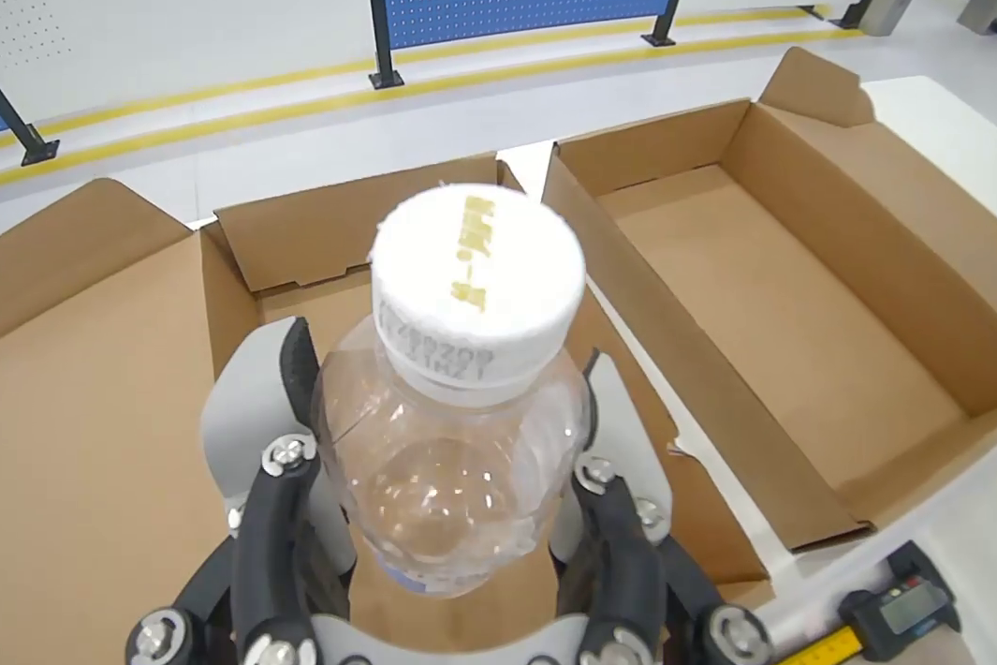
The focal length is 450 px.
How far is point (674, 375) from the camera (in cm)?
30.8
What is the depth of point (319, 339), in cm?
32.4
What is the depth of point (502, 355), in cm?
7.3
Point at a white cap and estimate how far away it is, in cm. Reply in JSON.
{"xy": [477, 274], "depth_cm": 7.6}
